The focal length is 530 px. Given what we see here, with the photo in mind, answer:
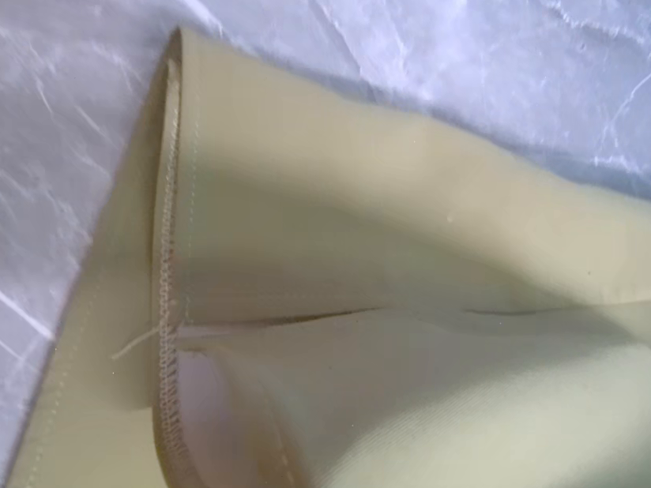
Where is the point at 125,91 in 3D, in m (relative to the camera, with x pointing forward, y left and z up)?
(0.203, 0.077, 0.055)

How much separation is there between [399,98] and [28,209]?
168 mm

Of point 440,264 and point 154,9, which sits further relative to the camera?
point 440,264

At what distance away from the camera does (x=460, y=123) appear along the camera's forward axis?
0.899 feet

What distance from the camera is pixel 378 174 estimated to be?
0.237m

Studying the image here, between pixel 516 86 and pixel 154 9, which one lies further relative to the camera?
pixel 516 86

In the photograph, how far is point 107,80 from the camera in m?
0.201

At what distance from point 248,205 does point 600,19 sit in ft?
0.858

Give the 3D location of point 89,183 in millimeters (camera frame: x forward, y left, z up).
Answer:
(194, 87, 21)

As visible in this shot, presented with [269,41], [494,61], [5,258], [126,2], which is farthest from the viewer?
[494,61]

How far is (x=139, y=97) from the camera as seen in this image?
8.09 inches

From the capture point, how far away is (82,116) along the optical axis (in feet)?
0.642

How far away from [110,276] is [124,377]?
34 mm

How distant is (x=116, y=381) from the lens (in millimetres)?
190

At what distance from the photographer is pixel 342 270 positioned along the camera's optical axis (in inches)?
8.93

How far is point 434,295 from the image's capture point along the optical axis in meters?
0.244

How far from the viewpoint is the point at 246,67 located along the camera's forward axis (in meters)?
0.218

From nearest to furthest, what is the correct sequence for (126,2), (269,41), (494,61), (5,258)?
1. (5,258)
2. (126,2)
3. (269,41)
4. (494,61)

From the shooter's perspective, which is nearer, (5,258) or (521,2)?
(5,258)

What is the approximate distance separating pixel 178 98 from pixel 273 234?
62 millimetres

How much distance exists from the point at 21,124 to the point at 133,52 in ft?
0.160

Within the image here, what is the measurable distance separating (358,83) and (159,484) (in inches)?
7.09

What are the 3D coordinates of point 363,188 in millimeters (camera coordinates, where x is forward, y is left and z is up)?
(234, -16, 23)
